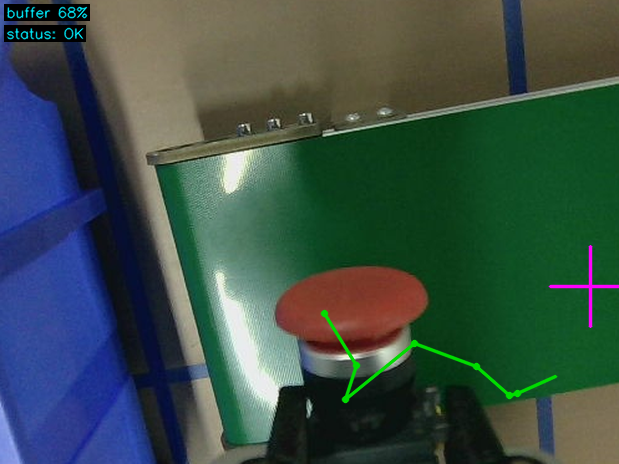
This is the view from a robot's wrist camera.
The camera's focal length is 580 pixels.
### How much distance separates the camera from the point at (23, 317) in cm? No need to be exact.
Roughly 26 cm

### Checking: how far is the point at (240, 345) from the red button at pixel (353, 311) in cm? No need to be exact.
Roughly 15 cm

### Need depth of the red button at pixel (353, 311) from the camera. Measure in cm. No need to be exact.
Roughly 15 cm

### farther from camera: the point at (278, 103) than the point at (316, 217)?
Yes

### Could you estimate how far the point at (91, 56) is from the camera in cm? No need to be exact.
Roughly 32 cm

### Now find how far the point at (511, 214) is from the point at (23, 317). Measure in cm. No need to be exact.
Roughly 22 cm

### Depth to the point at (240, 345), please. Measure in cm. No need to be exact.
Roughly 29 cm

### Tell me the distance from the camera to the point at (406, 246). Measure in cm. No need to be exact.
Roughly 27 cm

